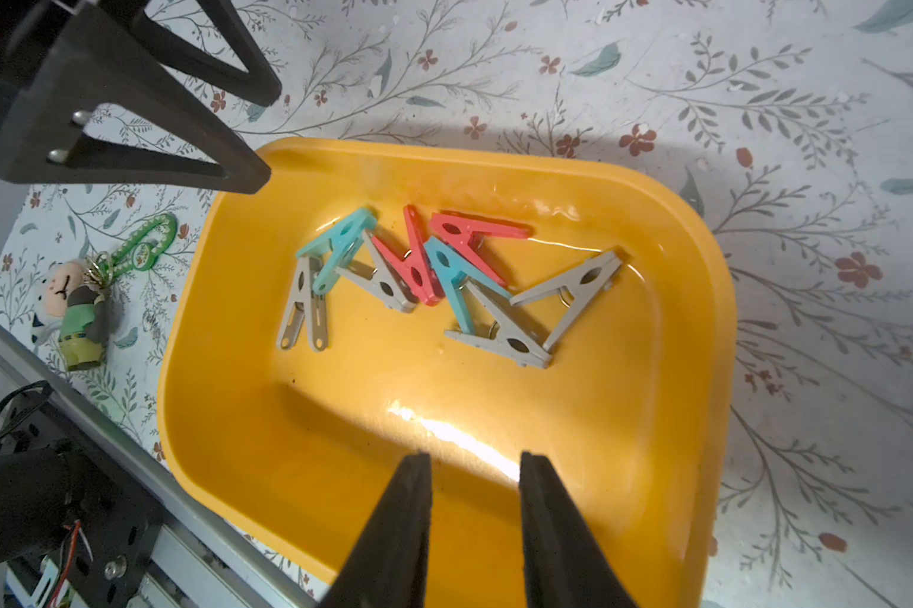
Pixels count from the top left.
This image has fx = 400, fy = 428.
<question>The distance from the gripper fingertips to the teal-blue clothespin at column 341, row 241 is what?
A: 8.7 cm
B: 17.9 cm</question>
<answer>B</answer>
